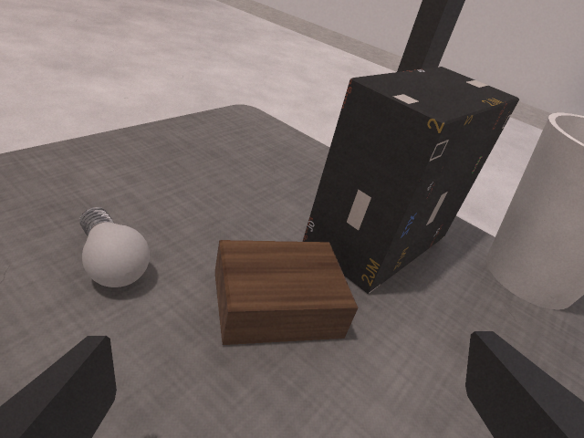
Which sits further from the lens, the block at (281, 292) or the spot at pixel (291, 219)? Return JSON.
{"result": "spot at pixel (291, 219)"}

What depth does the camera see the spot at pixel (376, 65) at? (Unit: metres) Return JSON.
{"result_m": 0.559}

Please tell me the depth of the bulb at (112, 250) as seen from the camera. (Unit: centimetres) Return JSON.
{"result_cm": 15.2}

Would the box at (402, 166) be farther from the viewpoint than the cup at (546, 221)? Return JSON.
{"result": false}

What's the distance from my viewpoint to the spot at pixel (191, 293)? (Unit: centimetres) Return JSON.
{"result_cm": 17.2}

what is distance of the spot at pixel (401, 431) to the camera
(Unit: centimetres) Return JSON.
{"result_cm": 14.2}

